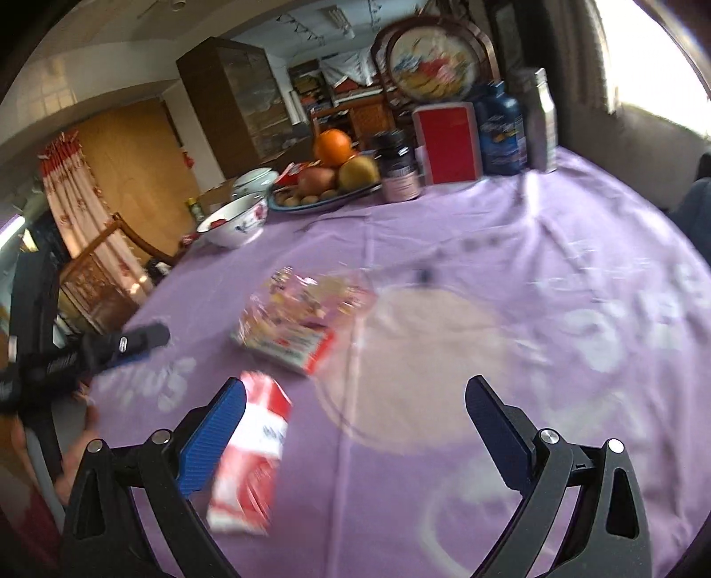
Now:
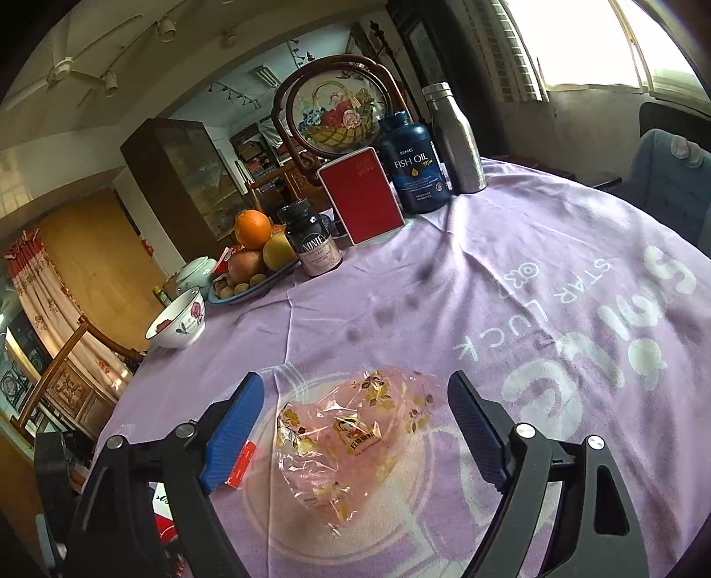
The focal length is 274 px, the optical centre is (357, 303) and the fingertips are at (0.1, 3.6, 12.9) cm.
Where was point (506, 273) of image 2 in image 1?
[570, 242]
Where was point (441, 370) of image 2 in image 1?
[515, 296]
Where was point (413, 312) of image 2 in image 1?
[493, 249]
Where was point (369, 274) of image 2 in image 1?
[448, 211]
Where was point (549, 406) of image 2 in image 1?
[597, 343]
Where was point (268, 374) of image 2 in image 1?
[350, 274]
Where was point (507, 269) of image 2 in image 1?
[571, 239]
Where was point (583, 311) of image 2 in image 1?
[626, 289]
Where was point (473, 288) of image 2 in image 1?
[542, 244]
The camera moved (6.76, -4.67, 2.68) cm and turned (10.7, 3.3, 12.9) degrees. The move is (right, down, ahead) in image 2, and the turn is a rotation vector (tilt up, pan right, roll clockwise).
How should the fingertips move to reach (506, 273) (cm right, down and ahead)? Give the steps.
Same point in image 1: (570, 242)
Lens distortion: too large to triangulate
Estimated depth ~ 24.4 cm
Right of the camera ~ 15.0 cm
Down from the camera ~ -3.0 cm
From the fingertips = (right, down, depth) - fingertips = (15.0, -3.0, 24.4) - (0.1, 3.6, 12.9) = (14.9, -6.6, 11.5) cm
Between the fingers? no
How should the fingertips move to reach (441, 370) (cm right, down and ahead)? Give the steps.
Same point in image 1: (515, 296)
Lens distortion: too large to triangulate
Estimated depth ~ 19.8 cm
Right of the camera ~ 6.4 cm
Down from the camera ~ 5.1 cm
From the fingertips = (right, down, depth) - fingertips = (6.4, 5.1, 19.8) - (0.1, 3.6, 12.9) = (6.3, 1.5, 6.9) cm
Between the fingers? no
